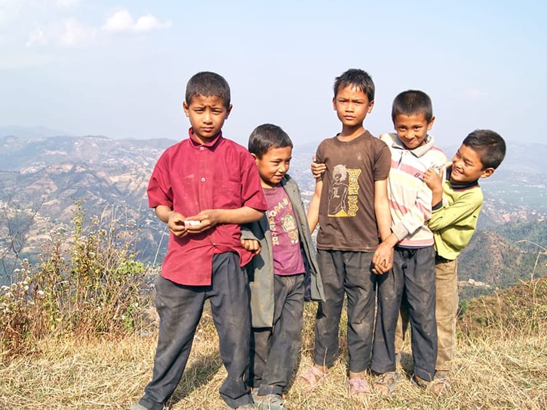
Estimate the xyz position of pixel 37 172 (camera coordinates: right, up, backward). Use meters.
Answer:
(-40.37, 5.51, -75.74)

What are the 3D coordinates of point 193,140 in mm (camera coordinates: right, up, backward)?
(-443, 357, -2469)

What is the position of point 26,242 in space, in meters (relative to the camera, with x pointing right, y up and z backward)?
(-2.56, -0.39, -4.58)

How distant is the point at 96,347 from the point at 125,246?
1.10 metres

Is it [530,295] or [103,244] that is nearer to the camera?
[103,244]

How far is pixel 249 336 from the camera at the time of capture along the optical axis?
255 cm

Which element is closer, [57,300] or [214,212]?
[214,212]

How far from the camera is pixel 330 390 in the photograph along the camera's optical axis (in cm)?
296

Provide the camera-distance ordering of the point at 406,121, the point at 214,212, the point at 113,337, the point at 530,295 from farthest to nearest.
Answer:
1. the point at 530,295
2. the point at 113,337
3. the point at 406,121
4. the point at 214,212

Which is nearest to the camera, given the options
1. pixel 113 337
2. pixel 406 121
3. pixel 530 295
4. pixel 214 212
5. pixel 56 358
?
pixel 214 212

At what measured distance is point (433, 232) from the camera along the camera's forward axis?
3.01m

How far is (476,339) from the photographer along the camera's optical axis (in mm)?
4171

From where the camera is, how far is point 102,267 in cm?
421

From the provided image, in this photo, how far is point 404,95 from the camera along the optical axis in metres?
2.79

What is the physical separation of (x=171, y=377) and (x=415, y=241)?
1.69 meters

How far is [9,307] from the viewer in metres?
3.55

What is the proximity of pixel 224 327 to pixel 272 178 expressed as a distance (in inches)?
37.0

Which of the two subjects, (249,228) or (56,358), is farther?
(56,358)

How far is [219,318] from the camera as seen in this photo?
2503 mm

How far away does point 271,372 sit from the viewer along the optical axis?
2.75 m

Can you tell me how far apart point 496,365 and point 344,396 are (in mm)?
1131

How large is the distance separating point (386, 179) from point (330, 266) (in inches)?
26.8

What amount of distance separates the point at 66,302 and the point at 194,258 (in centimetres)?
224
